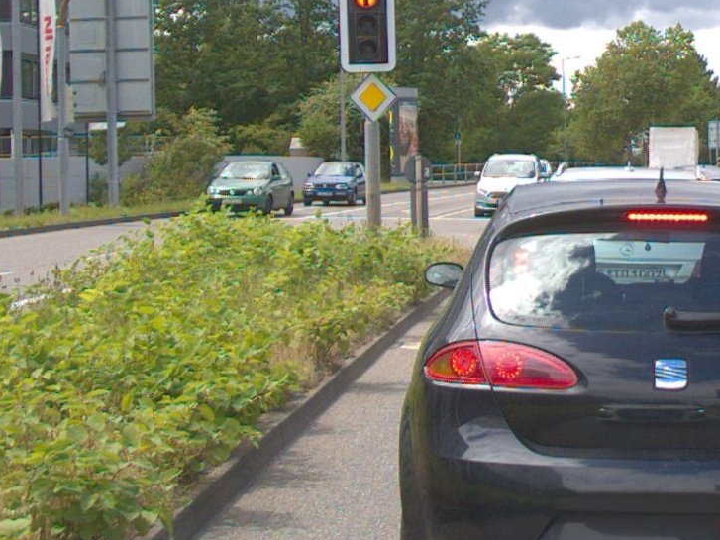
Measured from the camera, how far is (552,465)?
472cm

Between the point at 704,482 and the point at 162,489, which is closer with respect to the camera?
the point at 704,482

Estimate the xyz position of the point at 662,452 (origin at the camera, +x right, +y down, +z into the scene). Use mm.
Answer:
(890, 519, 4700)

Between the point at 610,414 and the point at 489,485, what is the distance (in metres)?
0.42

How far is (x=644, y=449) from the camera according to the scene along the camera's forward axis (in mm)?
4743

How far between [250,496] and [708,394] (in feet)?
10.6

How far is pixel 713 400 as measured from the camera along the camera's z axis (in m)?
4.58

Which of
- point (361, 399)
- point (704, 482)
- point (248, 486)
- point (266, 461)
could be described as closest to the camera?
point (704, 482)

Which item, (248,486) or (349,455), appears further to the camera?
(349,455)

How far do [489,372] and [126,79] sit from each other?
3931 centimetres

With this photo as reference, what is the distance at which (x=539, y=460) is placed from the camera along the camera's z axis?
4809 millimetres

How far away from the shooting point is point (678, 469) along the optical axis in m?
4.55

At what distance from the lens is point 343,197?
2088 inches

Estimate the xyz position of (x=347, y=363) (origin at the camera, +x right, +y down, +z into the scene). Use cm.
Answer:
(-8, 62, 1141)

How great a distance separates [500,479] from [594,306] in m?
0.71

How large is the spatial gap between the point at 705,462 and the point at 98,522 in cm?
218

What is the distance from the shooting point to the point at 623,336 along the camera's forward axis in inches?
188

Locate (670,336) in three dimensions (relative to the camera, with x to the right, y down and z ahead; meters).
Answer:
(0.92, 0.19, 4.68)

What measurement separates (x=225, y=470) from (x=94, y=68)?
121ft

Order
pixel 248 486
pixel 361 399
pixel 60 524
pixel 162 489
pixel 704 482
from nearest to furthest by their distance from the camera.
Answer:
pixel 704 482 → pixel 60 524 → pixel 162 489 → pixel 248 486 → pixel 361 399

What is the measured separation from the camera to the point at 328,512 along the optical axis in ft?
23.9

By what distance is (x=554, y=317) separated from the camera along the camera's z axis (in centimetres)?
496
